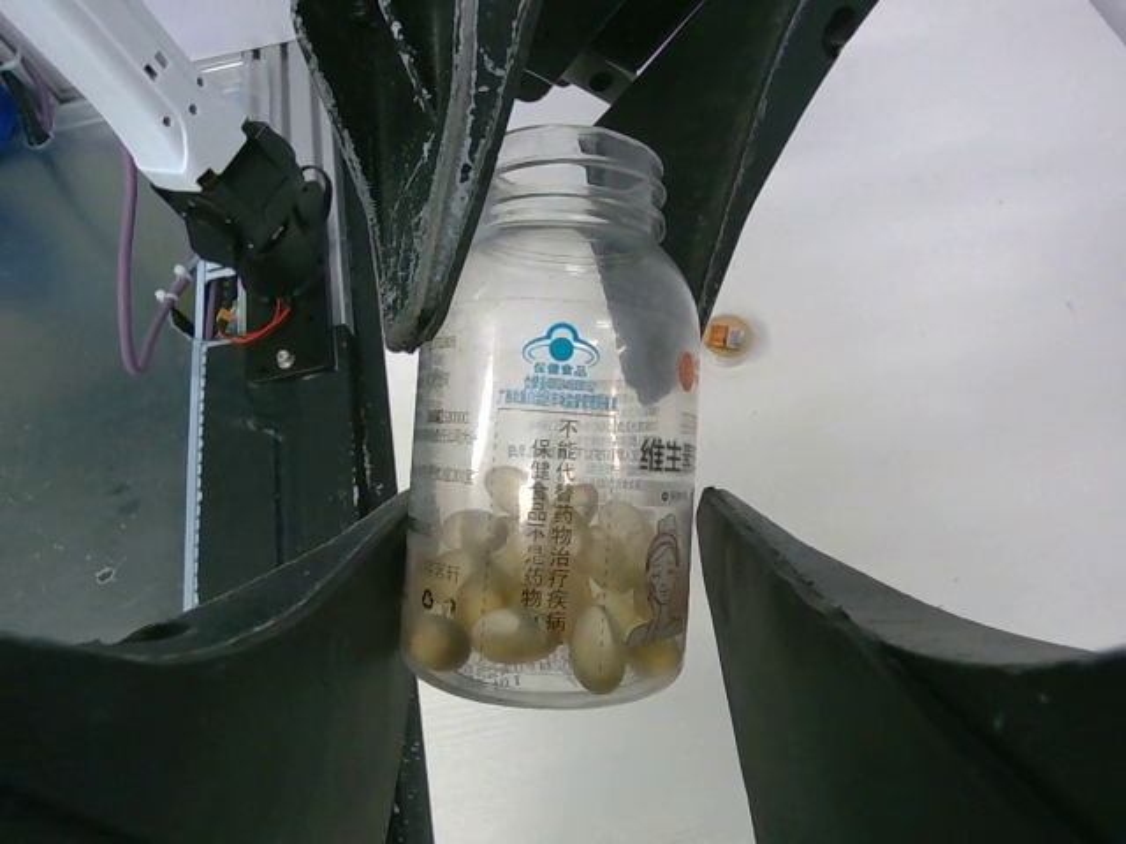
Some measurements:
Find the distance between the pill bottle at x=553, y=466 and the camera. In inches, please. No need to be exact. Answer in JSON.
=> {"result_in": 4}
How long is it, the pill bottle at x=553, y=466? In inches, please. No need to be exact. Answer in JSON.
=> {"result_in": 4}
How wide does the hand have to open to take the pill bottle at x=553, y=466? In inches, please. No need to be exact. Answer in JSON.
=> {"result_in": 2}
